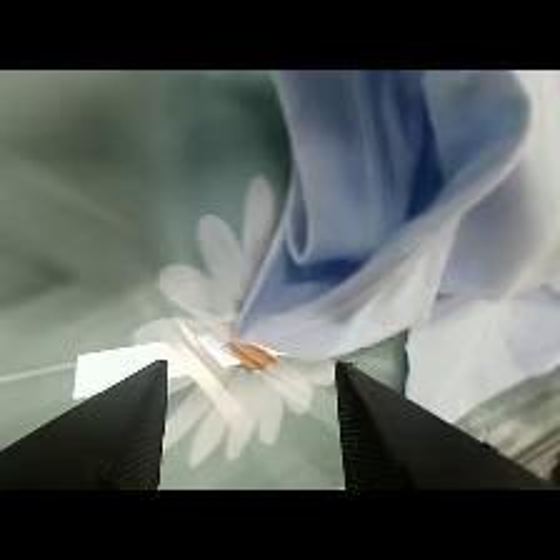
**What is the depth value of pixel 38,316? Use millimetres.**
Approximately 169mm

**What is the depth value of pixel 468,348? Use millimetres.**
Approximately 364mm

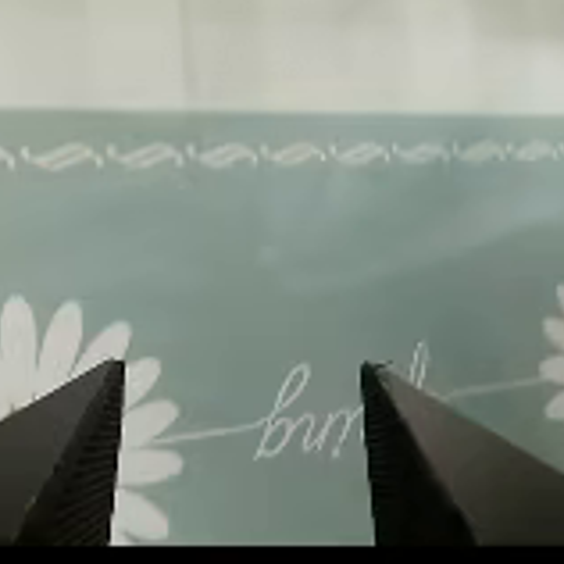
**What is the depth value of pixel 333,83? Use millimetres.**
Approximately 399mm

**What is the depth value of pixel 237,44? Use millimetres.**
Approximately 377mm

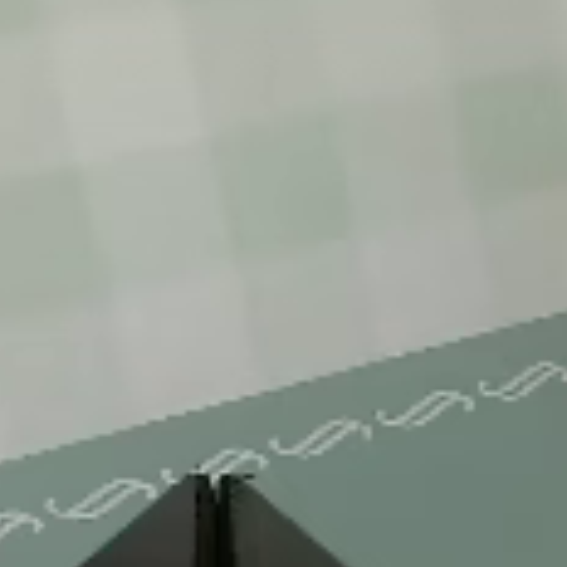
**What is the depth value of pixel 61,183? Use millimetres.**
Approximately 338mm

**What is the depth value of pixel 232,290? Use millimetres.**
Approximately 356mm

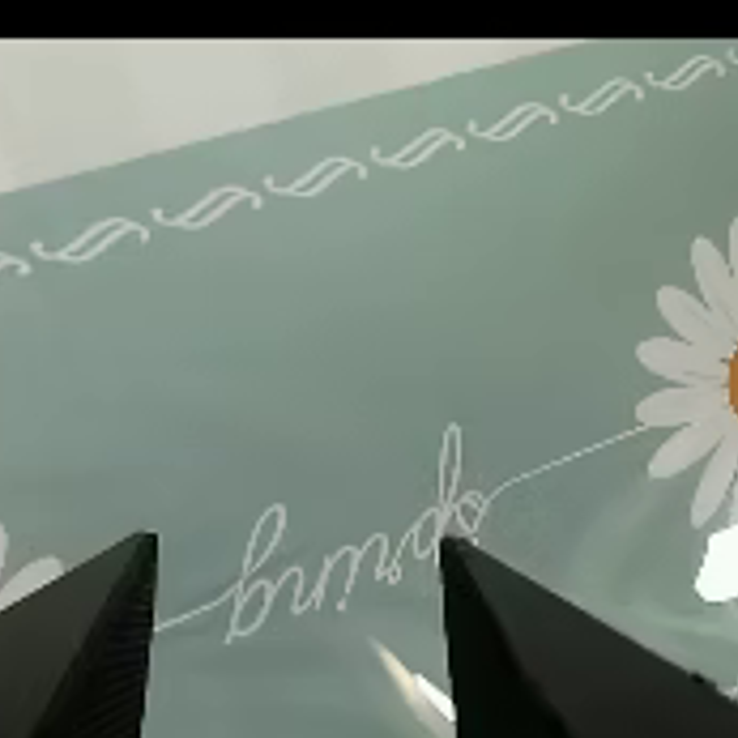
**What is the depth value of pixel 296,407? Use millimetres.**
Approximately 317mm

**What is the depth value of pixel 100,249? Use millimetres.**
Approximately 289mm

